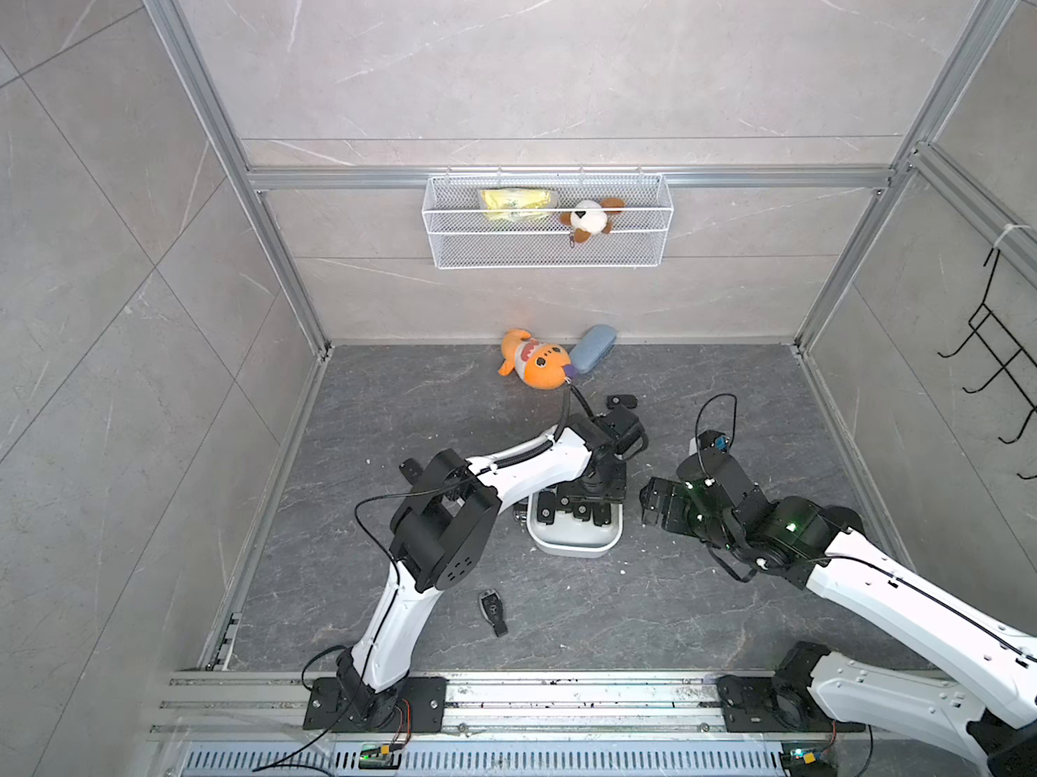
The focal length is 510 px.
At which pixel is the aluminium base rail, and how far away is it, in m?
(587, 726), 0.743 m
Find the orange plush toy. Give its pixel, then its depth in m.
(544, 366), 1.072 m
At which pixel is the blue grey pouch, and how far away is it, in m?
(595, 341), 1.201 m
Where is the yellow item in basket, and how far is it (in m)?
(498, 204), 0.855 m
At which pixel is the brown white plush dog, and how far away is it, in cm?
(588, 217), 87.2 cm
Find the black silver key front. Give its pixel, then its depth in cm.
(491, 604), 83.4 cm
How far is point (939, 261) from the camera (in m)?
0.87
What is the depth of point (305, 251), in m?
1.08
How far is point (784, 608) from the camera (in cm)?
83.9
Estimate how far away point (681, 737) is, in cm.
72.7
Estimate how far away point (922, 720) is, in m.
0.51
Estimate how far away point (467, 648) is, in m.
0.80
